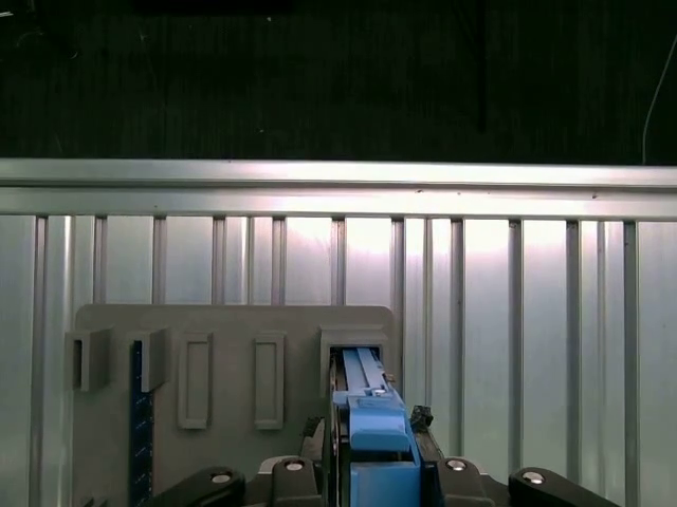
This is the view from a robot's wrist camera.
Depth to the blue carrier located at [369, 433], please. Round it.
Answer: 12 centimetres
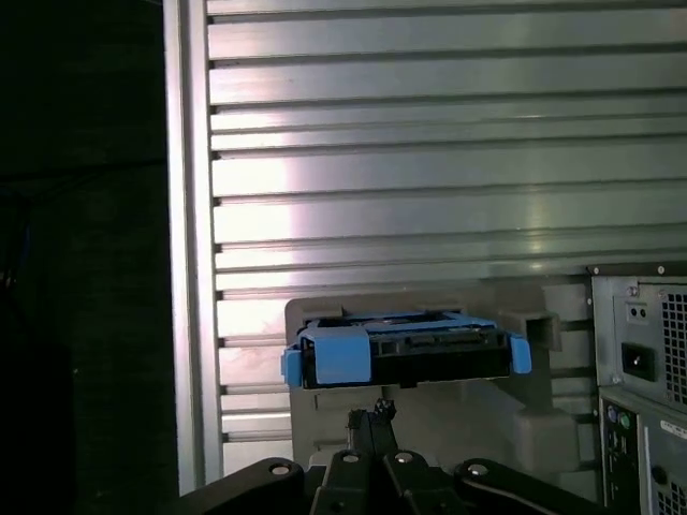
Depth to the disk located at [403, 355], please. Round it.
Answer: 20 centimetres
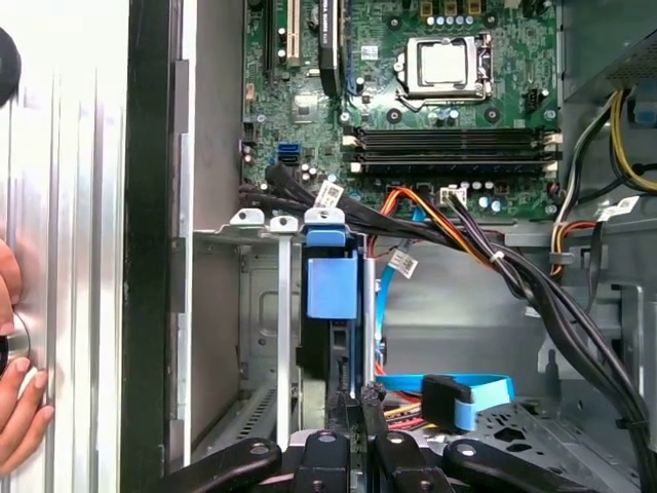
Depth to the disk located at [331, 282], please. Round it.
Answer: 18 centimetres
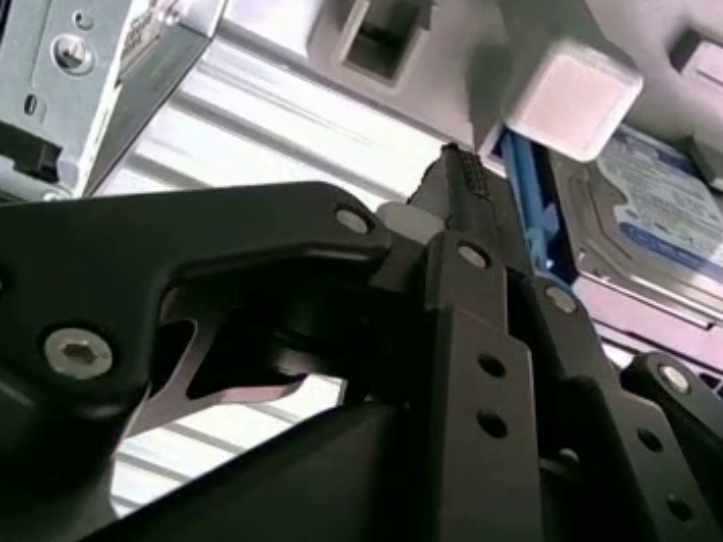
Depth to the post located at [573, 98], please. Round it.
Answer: 21 centimetres
